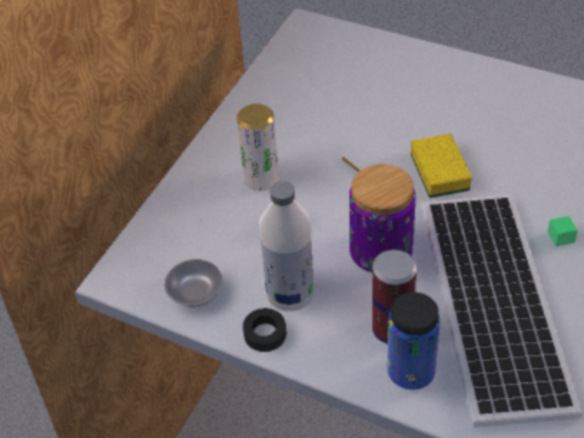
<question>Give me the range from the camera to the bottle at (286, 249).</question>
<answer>I'd say 1.30 m.</answer>
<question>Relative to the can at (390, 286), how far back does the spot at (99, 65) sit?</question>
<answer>Looks like 0.28 m.</answer>
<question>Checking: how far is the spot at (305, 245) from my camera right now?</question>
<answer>1.31 m from the camera.</answer>
